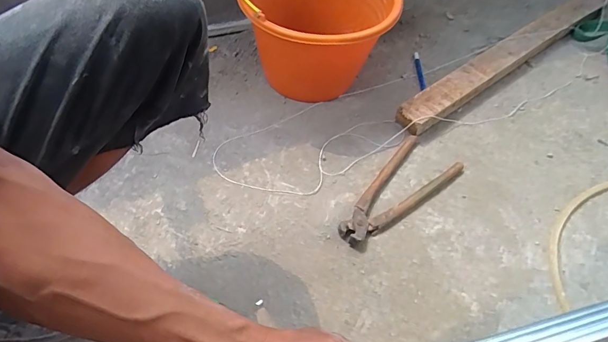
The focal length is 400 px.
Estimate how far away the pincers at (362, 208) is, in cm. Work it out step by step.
Edge pixels: (417, 136), (340, 236)
Real size ≈ 20.3 cm
Size in the image = √((417 − 340)² + (236 − 136)²) = 126 px
Depth = focal length × real size ÷ size in the image = 400 × 20.3 ÷ 126 = 64.4 cm
